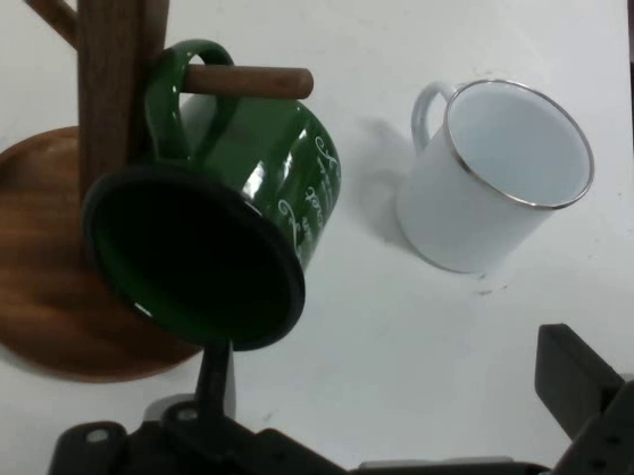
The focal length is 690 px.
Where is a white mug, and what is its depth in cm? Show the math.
Position in the image: (509, 159)
Edges: (479, 270), (514, 83)
Size in the image = sqrt((514 - 479)^2 + (270 - 83)^2) = 190 px
Real size ≈ 10.5 cm
Depth = focal length * real size / size in the image = 690 * 10.5 / 190 = 38.1 cm
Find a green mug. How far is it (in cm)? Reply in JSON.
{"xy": [203, 233], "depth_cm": 29.2}
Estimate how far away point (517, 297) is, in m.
0.413
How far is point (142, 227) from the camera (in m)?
0.275
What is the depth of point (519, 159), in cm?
39.8
